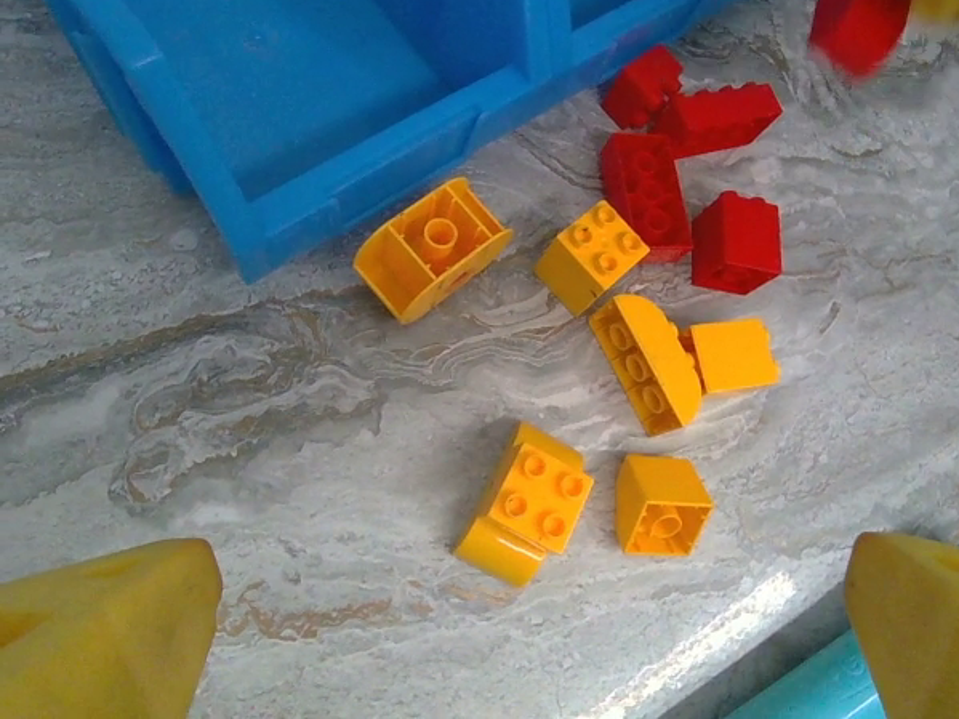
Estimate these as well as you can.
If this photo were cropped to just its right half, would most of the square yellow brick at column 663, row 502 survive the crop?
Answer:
Yes.
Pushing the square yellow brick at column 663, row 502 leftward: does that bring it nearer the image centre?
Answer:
Yes.
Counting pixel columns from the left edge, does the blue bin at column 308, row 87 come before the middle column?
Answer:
Yes.
